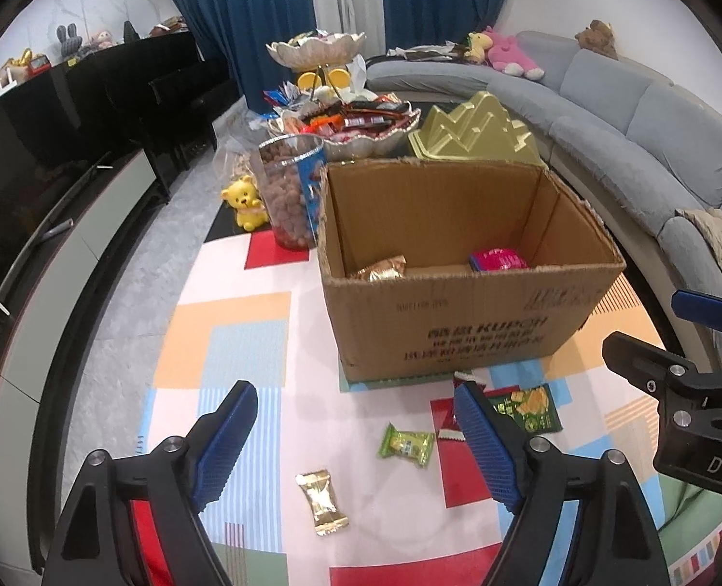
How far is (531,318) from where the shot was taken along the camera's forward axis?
0.684ft

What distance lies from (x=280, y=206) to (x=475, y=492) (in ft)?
1.27

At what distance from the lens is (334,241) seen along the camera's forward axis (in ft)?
0.87

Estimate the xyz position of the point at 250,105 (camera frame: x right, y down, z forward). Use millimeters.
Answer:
(-949, -1650, 2093)

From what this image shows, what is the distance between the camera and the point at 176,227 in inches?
49.53

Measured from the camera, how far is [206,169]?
1682 mm

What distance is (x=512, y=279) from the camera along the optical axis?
6.63 inches

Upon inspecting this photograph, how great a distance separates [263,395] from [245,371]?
0.123ft

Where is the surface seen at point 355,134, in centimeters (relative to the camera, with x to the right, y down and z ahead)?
(-0.7, -26.6, 44.9)

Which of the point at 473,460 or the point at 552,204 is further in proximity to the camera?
the point at 552,204

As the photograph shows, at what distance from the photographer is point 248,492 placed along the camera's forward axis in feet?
0.71

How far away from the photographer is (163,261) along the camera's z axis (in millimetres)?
1097

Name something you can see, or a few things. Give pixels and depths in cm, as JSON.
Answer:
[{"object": "cardboard box", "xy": [456, 316], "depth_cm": 19.8}]

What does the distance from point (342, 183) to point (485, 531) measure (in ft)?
1.15

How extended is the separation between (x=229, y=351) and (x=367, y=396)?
0.17m

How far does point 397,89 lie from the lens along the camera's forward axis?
153.3 centimetres

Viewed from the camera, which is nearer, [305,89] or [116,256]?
[305,89]

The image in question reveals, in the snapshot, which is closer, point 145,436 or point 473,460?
point 473,460
